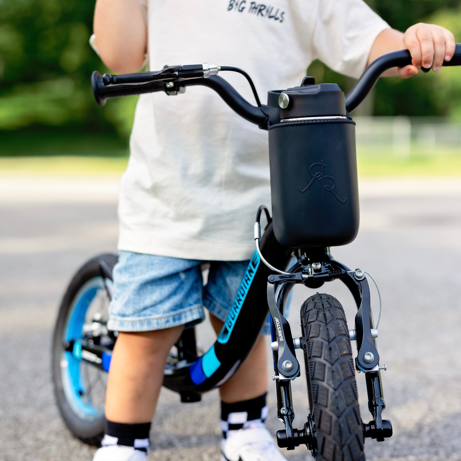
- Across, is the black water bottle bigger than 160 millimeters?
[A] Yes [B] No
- B
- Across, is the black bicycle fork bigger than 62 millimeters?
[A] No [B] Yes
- B
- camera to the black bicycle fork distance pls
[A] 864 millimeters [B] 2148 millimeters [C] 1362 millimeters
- A
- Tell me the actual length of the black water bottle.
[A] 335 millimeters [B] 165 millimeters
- B
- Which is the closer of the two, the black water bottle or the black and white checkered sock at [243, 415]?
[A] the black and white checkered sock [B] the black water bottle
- B
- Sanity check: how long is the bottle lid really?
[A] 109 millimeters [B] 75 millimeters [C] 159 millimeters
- B
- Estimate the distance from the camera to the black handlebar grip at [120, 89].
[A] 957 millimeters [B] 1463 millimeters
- A
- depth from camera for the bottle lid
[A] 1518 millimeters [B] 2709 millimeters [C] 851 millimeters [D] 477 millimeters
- C
